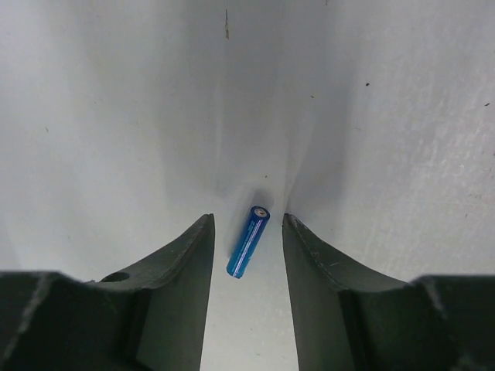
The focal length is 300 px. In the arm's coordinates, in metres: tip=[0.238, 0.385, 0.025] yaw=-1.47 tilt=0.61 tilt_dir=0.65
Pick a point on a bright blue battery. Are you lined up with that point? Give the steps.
Bright blue battery: at (258, 218)
Spot straight below the gripper: (250, 218)
Gap right in the picture ≈ 0.004 m
Gap up in the picture ≈ 0.001 m
Picture right, in the arm's axes = (cos(yaw), sin(yaw)) = (cos(-1.47), sin(-1.47)) = (0.101, -0.995)
Picture up, in the arm's axes = (-sin(yaw), cos(yaw)) = (0.995, 0.101)
Move = gap right · picture right + gap up · picture up = 0.004 · (0.101, -0.995) + 0.001 · (0.995, 0.101) = (0.001, -0.004) m
Target = tip + move = (0.238, 0.385) + (0.001, -0.004) = (0.239, 0.381) m
Distance to move = √(0.001² + (-0.004)²) = 0.004 m
Lined up (within 0.02 m)? 0.004 < 0.02, so yes
